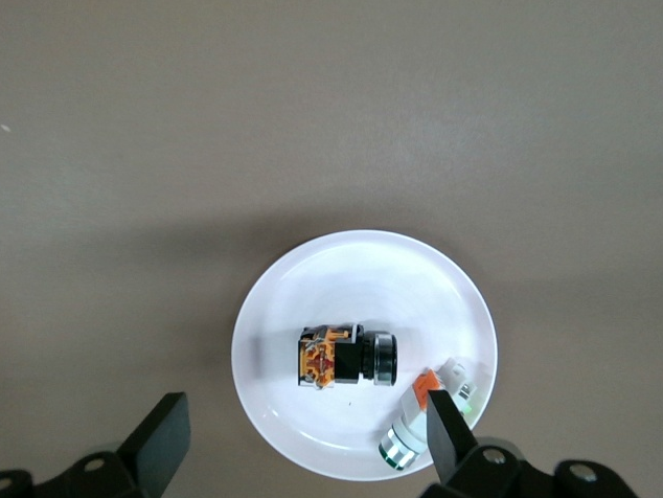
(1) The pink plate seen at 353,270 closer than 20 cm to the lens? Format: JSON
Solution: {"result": false}
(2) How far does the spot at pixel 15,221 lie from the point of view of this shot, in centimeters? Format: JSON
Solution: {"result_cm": 29.3}
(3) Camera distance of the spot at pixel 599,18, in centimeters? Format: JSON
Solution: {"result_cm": 26.4}
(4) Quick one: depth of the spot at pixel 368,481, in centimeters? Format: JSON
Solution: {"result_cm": 31.6}
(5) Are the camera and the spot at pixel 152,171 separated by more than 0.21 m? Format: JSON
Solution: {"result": true}
